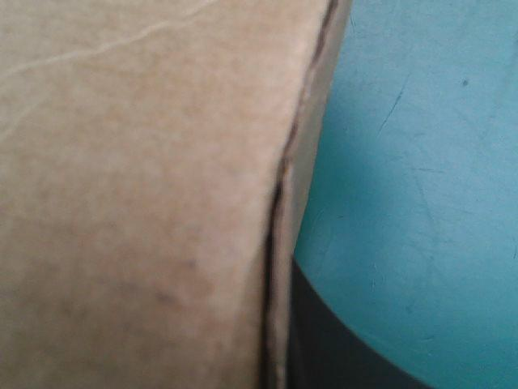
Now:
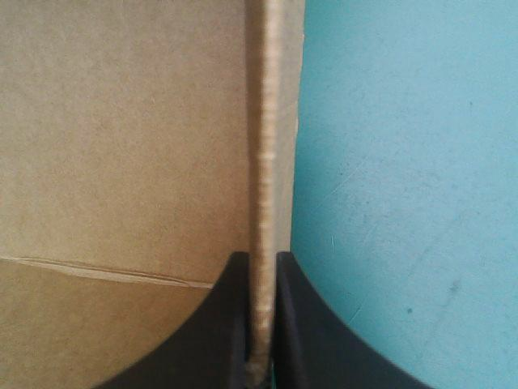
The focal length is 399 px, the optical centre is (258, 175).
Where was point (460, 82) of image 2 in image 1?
out of view
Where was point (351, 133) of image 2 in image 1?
out of view
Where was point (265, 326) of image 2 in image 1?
moved
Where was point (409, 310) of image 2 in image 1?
[466, 85]
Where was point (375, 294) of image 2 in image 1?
[418, 77]
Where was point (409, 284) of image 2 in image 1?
[462, 51]
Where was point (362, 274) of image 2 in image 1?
[398, 55]
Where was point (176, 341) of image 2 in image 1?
on the gripper
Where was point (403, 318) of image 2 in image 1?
[459, 97]
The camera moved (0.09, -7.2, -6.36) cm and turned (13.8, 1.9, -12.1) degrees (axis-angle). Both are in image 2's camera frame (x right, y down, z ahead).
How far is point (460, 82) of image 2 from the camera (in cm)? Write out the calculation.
In image 1: out of view, so can't triangulate
Estimated depth ≈ 32.9 cm
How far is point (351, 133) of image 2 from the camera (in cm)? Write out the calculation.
In image 1: out of view, so can't triangulate
Estimated depth ≈ 33.7 cm
